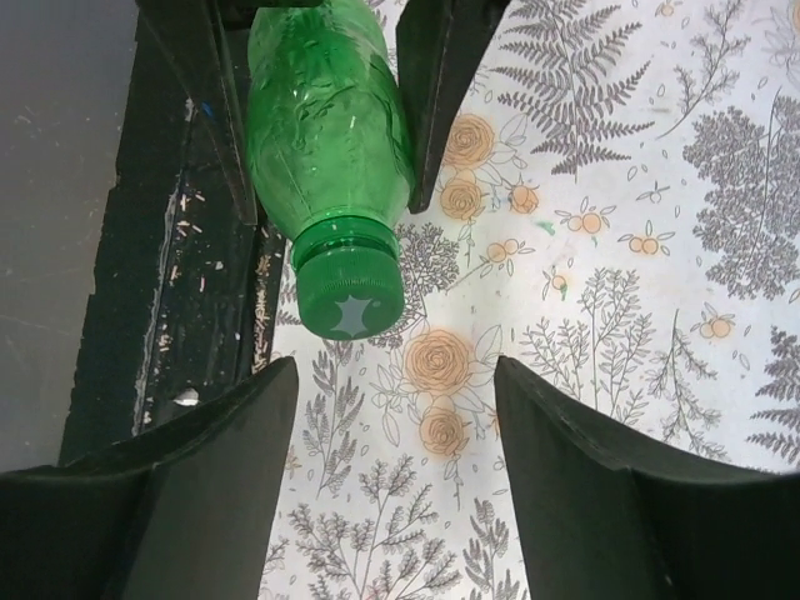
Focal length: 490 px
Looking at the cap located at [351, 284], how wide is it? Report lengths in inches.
1.1

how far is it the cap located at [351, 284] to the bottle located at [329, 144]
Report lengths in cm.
4.8

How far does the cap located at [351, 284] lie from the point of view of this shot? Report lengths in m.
0.126

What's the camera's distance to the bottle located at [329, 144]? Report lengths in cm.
14.6

